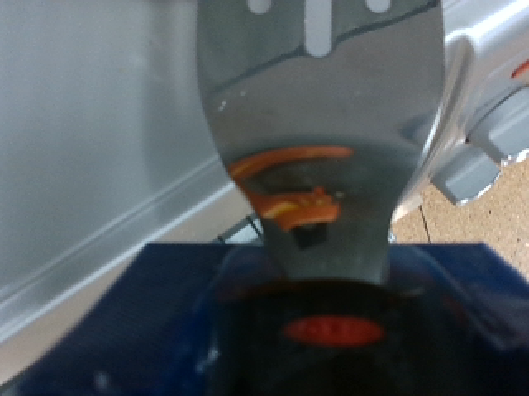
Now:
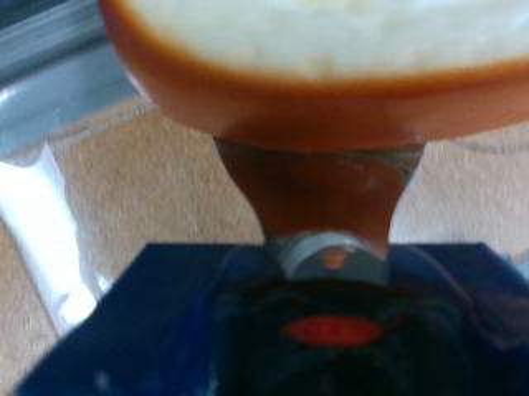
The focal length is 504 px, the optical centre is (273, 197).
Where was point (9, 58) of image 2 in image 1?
out of view
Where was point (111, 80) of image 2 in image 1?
out of view
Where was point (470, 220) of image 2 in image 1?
out of view
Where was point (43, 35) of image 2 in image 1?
out of view
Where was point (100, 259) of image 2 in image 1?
out of view
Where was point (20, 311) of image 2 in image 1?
out of view
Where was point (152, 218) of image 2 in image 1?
out of view
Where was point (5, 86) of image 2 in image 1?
out of view
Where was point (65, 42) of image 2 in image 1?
out of view
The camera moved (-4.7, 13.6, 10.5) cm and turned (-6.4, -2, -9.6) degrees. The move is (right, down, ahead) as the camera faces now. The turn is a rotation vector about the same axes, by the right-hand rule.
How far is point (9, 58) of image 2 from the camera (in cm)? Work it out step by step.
Match in image 1: out of view, so can't triangulate
Depth ≈ 19.0 cm
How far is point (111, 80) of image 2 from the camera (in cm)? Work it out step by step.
Match in image 1: out of view, so can't triangulate
Depth ≈ 20.6 cm
